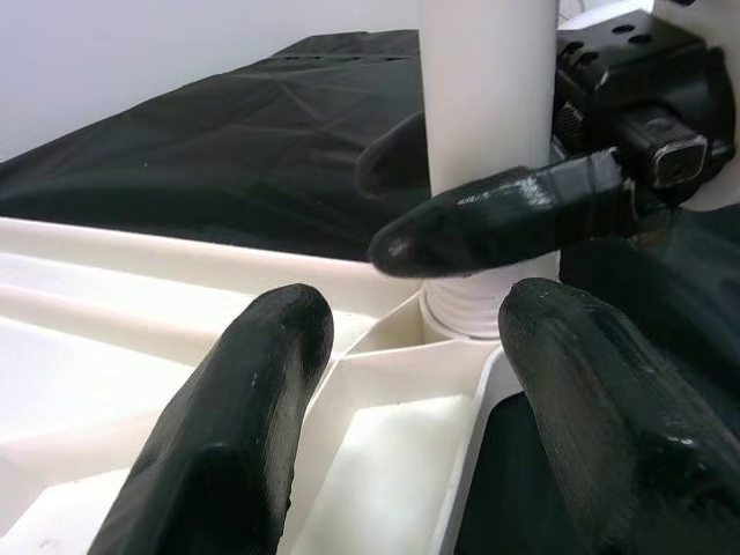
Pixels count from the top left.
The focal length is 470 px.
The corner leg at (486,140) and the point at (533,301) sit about 5.7 cm from each other.
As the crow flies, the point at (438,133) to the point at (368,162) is 6.7 cm.
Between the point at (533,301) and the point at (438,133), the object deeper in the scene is the point at (438,133).
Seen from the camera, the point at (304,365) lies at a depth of 8.4 cm.
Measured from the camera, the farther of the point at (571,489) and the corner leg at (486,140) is the corner leg at (486,140).
